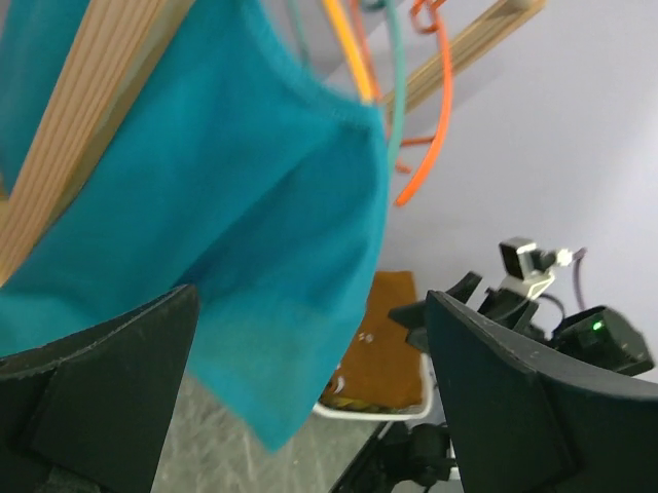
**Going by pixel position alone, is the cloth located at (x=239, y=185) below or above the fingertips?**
above

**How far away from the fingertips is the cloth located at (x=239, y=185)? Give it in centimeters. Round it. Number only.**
15

